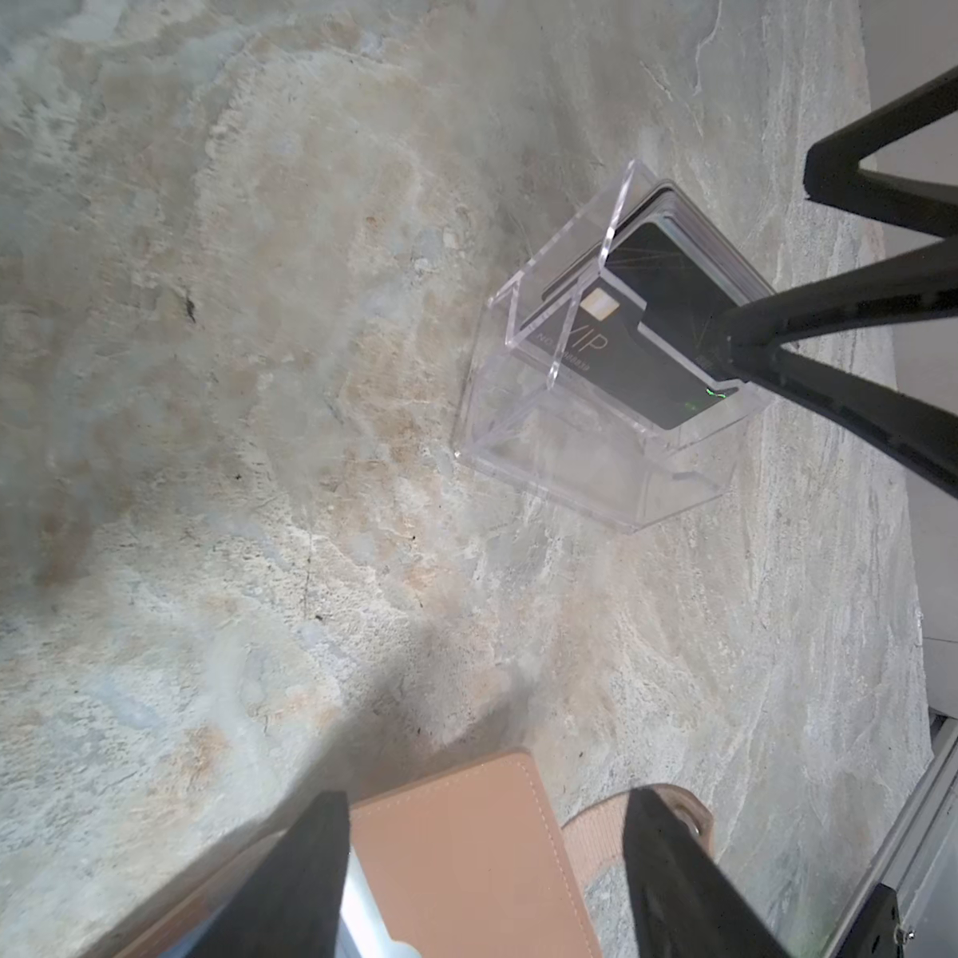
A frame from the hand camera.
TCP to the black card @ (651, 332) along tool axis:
11.8 cm
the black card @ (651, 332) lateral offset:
5.3 cm to the right
